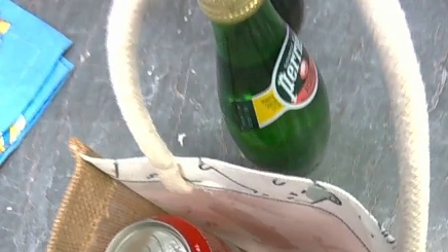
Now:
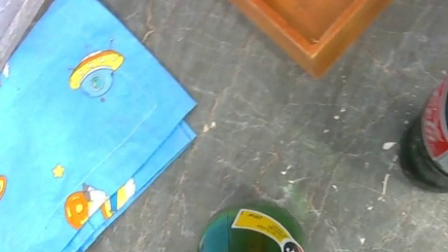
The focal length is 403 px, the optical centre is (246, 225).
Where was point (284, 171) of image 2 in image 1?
[150, 72]
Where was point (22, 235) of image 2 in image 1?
out of view
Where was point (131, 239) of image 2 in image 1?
[25, 169]
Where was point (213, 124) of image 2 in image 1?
[88, 54]
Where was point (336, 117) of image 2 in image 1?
[185, 19]
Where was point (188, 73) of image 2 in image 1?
[65, 22]
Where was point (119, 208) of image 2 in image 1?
[12, 142]
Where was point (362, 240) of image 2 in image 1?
hidden
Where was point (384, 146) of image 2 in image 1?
hidden
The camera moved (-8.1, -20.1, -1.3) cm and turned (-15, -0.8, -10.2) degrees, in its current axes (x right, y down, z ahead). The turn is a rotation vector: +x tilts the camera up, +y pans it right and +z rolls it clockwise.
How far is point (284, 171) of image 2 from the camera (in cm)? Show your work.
Match in image 1: (150, 72)
Lens distortion: small
Without the rotation = (150, 72) rotated by (15, 0.8, 10.2) degrees = (185, -82)
Shift in y = -82 - 171 = -253 px
Pixels from centre = -82 - 225 = -307 px
Depth = (focal length * move down - pixels from centre * move ahead) / shift = (403 * (-20.1) - (-307) * (-1.3)) / (-253) = (-8100.3 - 399.1) / (-253) = -8499.4 / (-253) = 33.6 cm
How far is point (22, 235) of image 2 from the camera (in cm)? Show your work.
Match in image 1: out of view, so can't triangulate
Depth: about 38.6 cm
